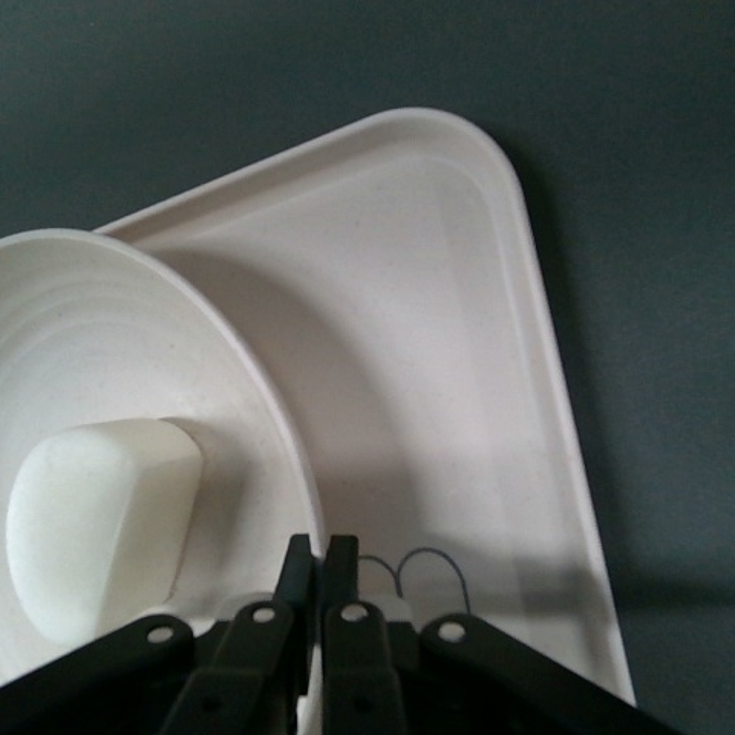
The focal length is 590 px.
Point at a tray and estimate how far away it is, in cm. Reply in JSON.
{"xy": [452, 368], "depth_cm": 16.6}
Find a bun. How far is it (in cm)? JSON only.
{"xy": [101, 521], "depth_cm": 15.1}
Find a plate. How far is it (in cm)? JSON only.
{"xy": [25, 352], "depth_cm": 19.7}
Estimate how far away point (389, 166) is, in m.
0.174
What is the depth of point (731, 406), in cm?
14.3
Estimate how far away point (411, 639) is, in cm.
11.7
